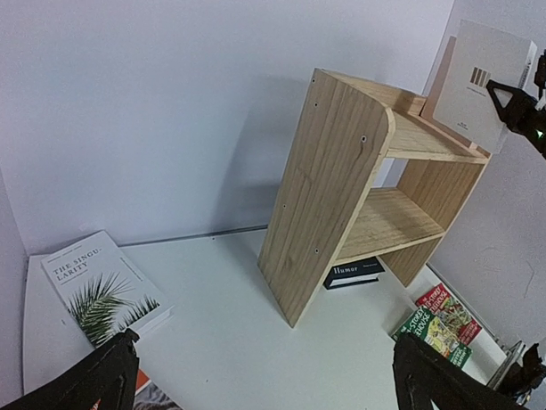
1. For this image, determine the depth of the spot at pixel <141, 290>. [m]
About 0.55 meters from the camera.
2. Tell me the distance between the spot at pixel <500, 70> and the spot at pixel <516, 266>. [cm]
Around 59 centimeters, point to point.
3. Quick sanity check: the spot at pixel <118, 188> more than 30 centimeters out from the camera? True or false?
True
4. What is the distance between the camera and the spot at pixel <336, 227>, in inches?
19 inches or so.
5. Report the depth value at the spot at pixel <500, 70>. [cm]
That's 39 centimeters.
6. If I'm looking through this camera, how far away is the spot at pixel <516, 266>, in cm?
Its depth is about 68 centimeters.
